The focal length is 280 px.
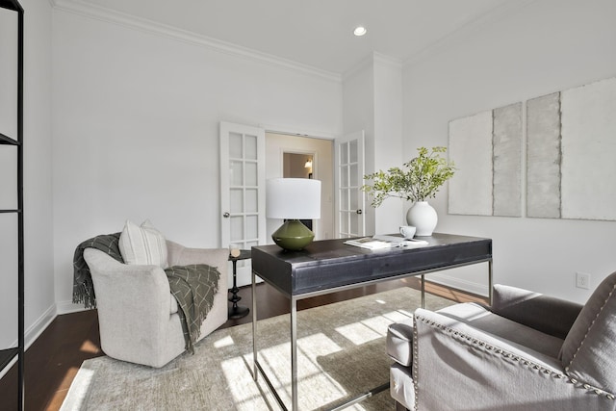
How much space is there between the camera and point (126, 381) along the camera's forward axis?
5.45 ft

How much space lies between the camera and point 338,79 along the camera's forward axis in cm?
443

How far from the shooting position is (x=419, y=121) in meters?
3.87

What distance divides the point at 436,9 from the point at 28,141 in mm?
3953

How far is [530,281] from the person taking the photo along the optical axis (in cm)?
276

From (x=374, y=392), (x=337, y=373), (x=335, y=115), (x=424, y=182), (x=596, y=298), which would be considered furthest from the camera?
(x=335, y=115)

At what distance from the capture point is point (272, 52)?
148 inches

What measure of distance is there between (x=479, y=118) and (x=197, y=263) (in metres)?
3.28

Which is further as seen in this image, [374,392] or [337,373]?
[337,373]

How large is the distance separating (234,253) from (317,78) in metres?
2.95

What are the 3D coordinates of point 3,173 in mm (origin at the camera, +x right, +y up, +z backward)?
(-2020, 211, -1876)

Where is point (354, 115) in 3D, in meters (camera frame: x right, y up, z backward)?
(0.70, 1.35, -4.25)

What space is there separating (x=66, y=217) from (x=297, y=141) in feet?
12.6

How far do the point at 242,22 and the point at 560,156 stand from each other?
11.3 ft

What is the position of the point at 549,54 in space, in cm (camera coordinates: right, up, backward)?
(223, 140, -262)

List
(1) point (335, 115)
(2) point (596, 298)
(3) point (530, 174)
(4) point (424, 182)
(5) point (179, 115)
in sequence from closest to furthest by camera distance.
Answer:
(2) point (596, 298)
(4) point (424, 182)
(3) point (530, 174)
(5) point (179, 115)
(1) point (335, 115)

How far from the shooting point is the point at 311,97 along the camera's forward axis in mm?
4211

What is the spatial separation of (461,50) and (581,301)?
2859mm

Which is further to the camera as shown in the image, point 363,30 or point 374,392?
point 363,30

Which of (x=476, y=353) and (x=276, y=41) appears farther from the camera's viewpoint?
(x=276, y=41)

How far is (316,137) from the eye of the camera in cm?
433

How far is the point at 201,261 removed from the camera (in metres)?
2.43

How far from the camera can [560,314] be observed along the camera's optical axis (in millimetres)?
1292
